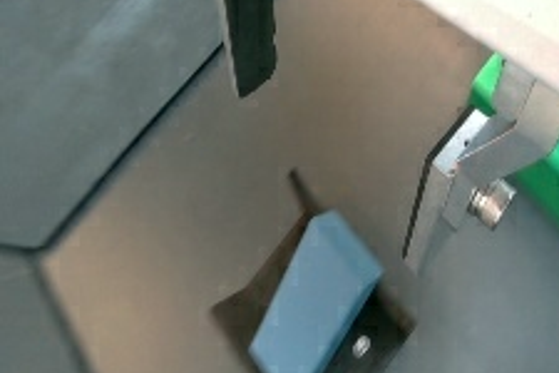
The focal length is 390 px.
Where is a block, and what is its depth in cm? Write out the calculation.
Position in the image: (329, 277)
Edges: (277, 293), (348, 329)
Apparent size = sqrt((348 - 277)^2 + (329 - 293)^2) = 80 px
Real size ≈ 5.5 cm
Distance from the camera = focal length * real size / apparent size = 390 * 5.5 / 80 = 26.8 cm
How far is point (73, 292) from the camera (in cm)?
37.3
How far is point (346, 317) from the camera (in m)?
0.252
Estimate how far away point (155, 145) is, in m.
0.394
